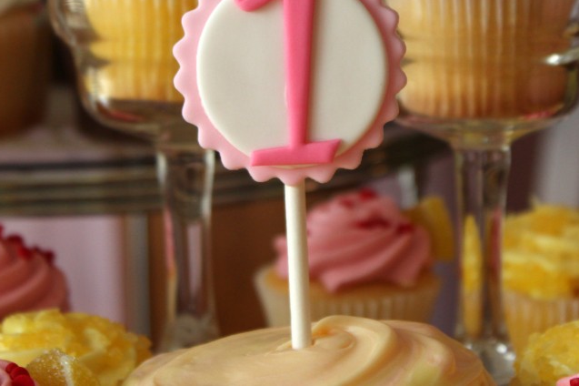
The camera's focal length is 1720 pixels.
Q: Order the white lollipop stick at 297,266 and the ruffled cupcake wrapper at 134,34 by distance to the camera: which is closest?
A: The white lollipop stick
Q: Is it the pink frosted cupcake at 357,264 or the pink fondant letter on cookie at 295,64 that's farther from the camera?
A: The pink frosted cupcake
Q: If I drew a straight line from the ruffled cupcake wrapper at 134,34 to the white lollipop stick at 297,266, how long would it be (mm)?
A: About 112 mm
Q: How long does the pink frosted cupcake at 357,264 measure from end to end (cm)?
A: About 6.1 cm
